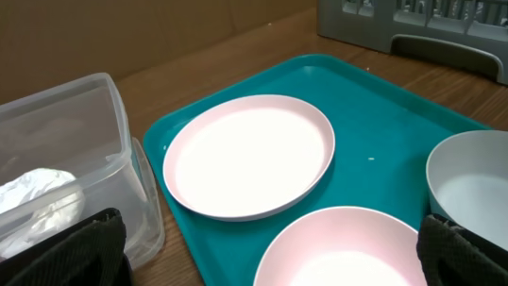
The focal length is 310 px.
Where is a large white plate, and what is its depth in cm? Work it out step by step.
Position in the image: (249, 154)
Edge pixels: (166, 182), (334, 134)
Size in the image = √((334 - 166)² + (182 - 134)²) = 175 px
True size ≈ 18.3 cm
Distance from the camera = focal length × true size / size in the image = 310 × 18.3 / 175 = 32.4 cm
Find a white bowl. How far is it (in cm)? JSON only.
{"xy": [346, 246], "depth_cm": 22.7}
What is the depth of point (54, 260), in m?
0.07
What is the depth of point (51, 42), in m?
0.50
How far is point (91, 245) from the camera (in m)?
0.08
